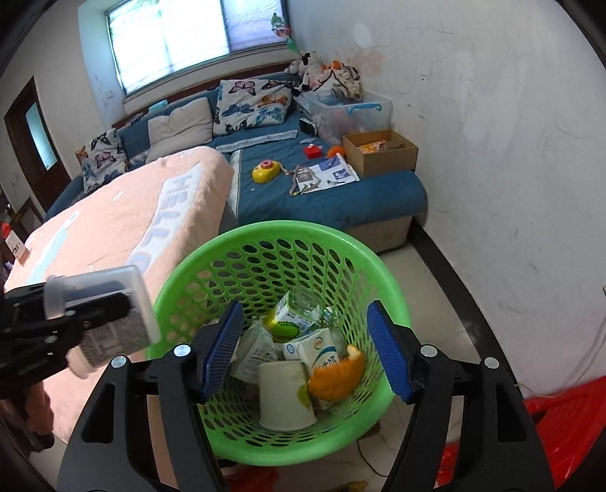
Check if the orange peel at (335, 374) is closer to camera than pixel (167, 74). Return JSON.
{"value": true}

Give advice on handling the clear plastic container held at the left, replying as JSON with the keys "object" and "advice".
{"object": "clear plastic container", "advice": "Grip it gently so the thin plastic is not crushed, and release it once it is over the basket."}

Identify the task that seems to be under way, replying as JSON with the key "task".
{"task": "putting trash into a green basket"}

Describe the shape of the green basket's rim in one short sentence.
The green basket's rim is round.

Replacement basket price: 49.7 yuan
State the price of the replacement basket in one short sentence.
The replacement basket costs 49.7 yuan.

